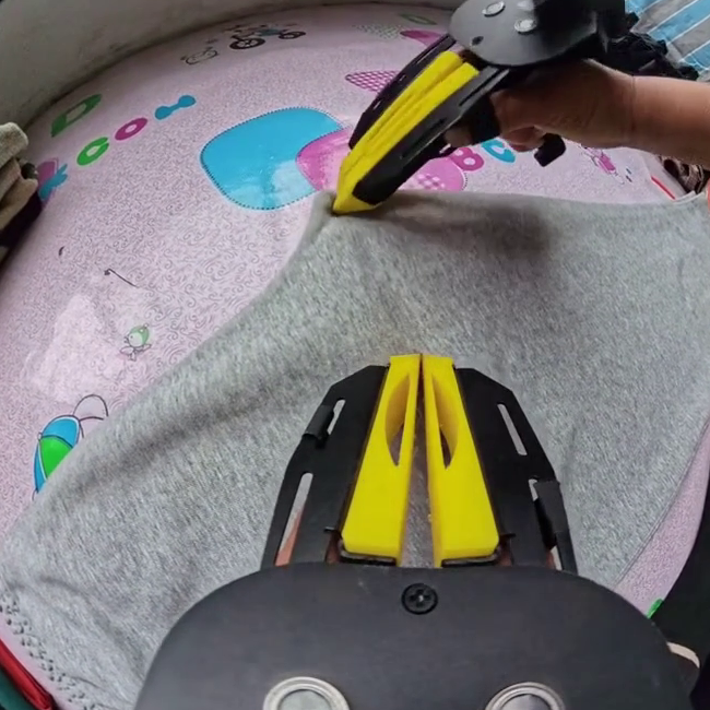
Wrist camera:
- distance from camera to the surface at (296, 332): 19 centimetres
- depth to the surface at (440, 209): 24 centimetres
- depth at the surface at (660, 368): 23 centimetres
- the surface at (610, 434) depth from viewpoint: 20 centimetres
